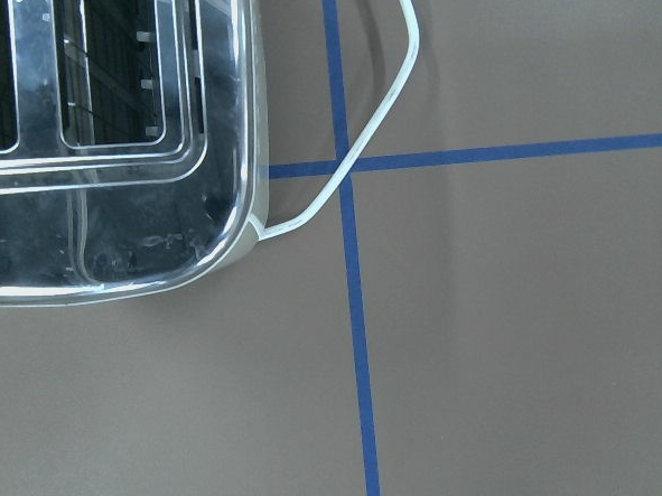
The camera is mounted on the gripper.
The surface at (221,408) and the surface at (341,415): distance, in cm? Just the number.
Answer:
8.8
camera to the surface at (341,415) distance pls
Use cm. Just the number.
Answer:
38.4
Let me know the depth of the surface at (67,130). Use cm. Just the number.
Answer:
19.6
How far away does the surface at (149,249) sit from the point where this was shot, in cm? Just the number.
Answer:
19.4
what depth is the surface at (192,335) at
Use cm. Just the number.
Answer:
37.5
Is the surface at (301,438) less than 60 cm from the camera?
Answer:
yes
